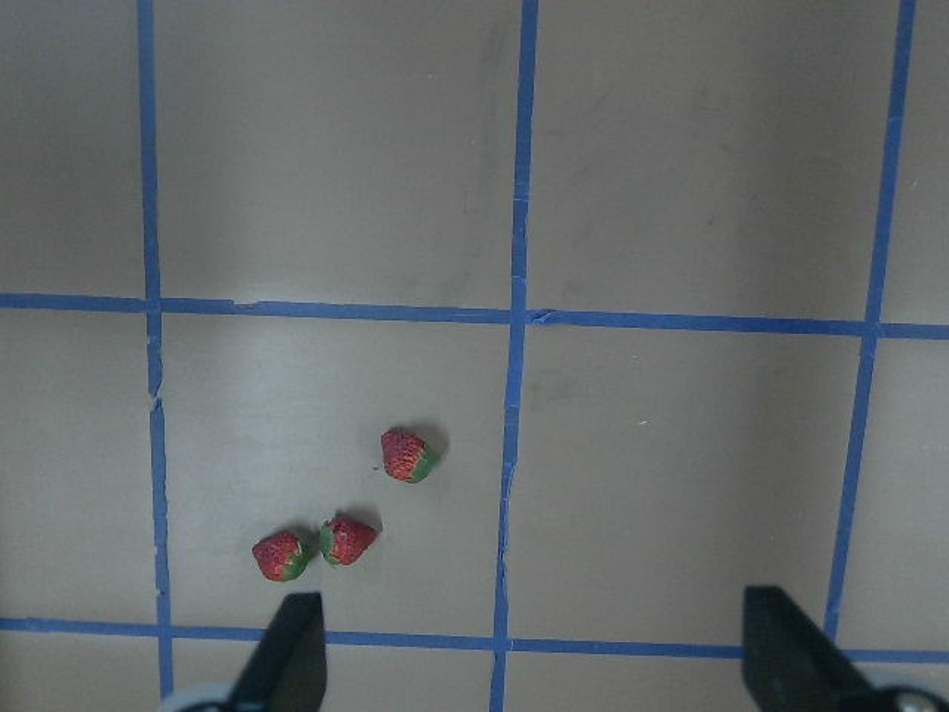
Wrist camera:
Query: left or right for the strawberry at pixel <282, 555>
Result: left
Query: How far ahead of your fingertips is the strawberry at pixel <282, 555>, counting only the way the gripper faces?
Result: 290 millimetres
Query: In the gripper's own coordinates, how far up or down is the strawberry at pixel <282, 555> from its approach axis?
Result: down 105 millimetres
